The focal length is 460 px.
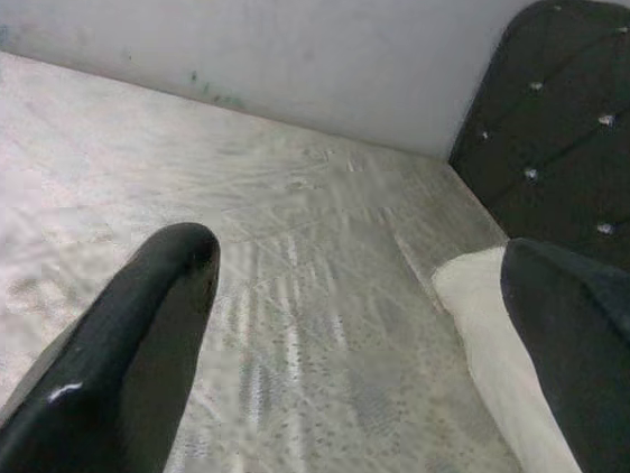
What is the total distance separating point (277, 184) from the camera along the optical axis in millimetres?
1012

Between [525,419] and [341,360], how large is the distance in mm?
237

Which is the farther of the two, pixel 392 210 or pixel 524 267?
pixel 392 210

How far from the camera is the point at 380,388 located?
60.2cm

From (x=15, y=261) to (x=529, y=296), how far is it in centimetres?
68.3

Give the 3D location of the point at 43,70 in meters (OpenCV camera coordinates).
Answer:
(-0.699, -0.429, 1.178)

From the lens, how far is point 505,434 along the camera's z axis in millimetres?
570

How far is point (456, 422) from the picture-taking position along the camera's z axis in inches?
23.42

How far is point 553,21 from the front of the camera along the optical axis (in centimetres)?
108.1

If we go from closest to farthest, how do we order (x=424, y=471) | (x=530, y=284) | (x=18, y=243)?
(x=530, y=284), (x=424, y=471), (x=18, y=243)

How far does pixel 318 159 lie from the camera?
119.3 centimetres

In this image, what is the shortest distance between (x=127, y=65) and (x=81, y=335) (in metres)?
1.40

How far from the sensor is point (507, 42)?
123.5 cm

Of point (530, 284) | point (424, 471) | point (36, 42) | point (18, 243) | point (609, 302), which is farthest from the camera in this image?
point (36, 42)

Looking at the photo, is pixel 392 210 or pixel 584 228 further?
pixel 392 210

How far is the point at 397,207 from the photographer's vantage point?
3.535ft

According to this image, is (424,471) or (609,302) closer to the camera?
(609,302)

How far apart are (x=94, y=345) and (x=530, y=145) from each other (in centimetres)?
117.9

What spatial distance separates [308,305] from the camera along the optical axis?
2.299 ft

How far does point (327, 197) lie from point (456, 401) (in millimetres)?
535

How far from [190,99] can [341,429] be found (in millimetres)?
1069

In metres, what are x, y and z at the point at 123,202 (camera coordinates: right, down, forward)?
(-0.329, -0.060, 0.793)

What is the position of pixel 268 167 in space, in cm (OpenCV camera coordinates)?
(-10.9, -16.3, 107.1)
